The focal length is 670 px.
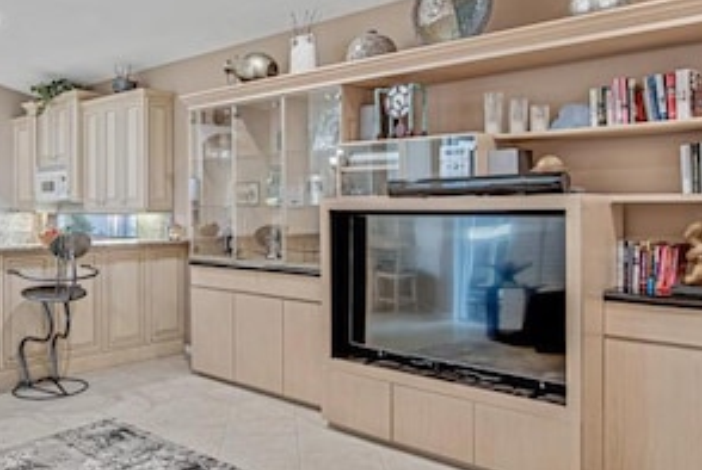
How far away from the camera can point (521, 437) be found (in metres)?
3.27

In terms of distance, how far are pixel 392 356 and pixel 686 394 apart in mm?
1478

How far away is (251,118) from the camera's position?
495 centimetres

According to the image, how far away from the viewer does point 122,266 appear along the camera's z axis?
5603mm

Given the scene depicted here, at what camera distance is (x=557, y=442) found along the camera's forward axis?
3154 millimetres

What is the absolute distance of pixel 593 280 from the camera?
319 cm

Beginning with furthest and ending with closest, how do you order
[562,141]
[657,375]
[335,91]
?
[335,91] → [562,141] → [657,375]

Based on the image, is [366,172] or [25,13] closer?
[366,172]

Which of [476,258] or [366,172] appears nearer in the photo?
[476,258]

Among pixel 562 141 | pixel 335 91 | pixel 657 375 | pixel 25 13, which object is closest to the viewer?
pixel 657 375

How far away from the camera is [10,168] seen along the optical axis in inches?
305

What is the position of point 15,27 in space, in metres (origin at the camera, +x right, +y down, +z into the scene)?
(-2.99, -1.85, 5.68)

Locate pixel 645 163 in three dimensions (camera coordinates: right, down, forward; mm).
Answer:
(1478, -366, 3496)

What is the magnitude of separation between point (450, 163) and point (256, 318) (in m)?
1.86

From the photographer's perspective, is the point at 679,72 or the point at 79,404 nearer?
the point at 679,72

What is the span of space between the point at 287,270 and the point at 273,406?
924 millimetres

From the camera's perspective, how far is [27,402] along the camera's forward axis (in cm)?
447

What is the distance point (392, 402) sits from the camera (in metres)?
3.75

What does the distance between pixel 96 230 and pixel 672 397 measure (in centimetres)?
587

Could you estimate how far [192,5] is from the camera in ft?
16.1

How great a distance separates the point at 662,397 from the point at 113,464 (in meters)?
2.69

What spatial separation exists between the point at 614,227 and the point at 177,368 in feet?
11.9

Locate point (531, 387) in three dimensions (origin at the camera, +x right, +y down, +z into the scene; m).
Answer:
(0.86, 0.74, 3.33)
